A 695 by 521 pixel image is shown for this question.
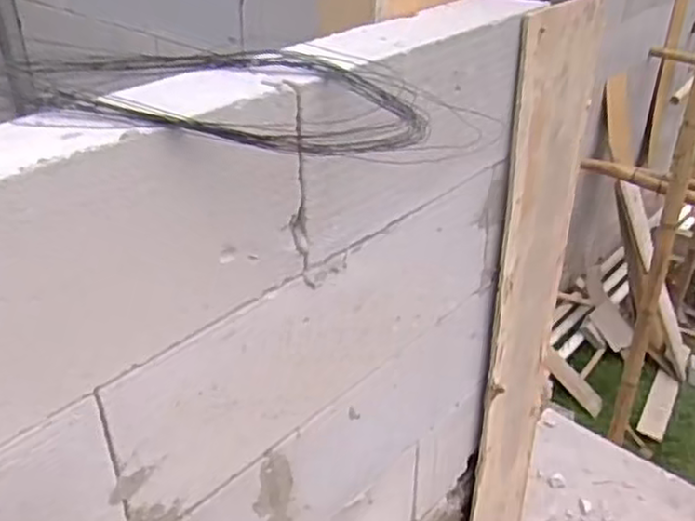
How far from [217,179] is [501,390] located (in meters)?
0.734

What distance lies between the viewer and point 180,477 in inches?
27.65

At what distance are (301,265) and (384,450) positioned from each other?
39.2cm

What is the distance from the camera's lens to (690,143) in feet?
8.724

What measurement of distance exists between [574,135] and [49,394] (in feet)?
2.559

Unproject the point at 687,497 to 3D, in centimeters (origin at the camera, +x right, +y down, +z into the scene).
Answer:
(81.4, 56.8, 169.2)

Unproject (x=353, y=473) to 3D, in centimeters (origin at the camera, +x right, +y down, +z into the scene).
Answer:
(0.8, 28.3, 95.6)

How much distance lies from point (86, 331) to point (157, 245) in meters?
0.086

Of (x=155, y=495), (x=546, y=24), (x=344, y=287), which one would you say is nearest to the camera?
(x=155, y=495)

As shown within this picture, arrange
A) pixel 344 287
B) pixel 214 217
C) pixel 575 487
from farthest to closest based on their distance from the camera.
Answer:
pixel 575 487, pixel 344 287, pixel 214 217

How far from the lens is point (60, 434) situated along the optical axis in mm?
575

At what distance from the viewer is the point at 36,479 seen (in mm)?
572

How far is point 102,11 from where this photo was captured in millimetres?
1559

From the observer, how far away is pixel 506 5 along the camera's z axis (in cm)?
87.7

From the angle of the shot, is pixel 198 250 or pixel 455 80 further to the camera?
pixel 455 80

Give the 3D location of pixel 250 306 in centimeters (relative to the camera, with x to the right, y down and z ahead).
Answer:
(-9.3, 4.4, 69.2)

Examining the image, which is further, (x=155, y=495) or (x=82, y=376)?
(x=155, y=495)

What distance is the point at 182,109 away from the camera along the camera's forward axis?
57.7 centimetres

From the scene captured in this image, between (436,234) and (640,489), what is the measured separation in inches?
46.46

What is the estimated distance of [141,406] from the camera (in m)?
0.630

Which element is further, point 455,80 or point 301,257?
point 455,80

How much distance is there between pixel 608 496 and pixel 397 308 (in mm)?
1124

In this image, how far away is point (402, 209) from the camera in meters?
0.809
